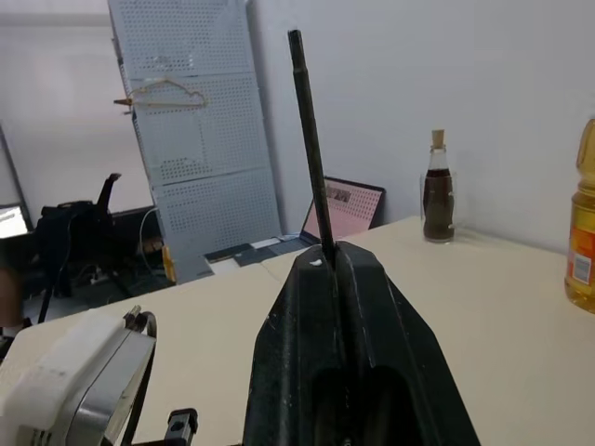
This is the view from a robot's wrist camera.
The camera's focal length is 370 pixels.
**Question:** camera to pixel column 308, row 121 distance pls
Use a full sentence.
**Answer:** Seen from the camera, pixel column 308, row 121 lies at a depth of 87 millimeters.

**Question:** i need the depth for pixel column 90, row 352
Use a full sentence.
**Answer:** The z-distance from the camera to pixel column 90, row 352 is 113 millimeters.

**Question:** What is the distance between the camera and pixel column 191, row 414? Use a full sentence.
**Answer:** The camera sees pixel column 191, row 414 at a depth of 172 millimeters.

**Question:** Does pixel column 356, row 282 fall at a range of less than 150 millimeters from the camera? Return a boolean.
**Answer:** True

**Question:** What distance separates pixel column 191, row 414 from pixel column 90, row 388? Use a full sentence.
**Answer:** The straight-line distance between pixel column 191, row 414 and pixel column 90, row 388 is 80 millimeters.

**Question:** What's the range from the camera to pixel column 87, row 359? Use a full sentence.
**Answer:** From the look of it, pixel column 87, row 359 is 110 millimeters from the camera.

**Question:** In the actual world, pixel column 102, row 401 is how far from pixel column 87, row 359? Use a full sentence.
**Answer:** Pixel column 102, row 401 and pixel column 87, row 359 are 14 millimeters apart.

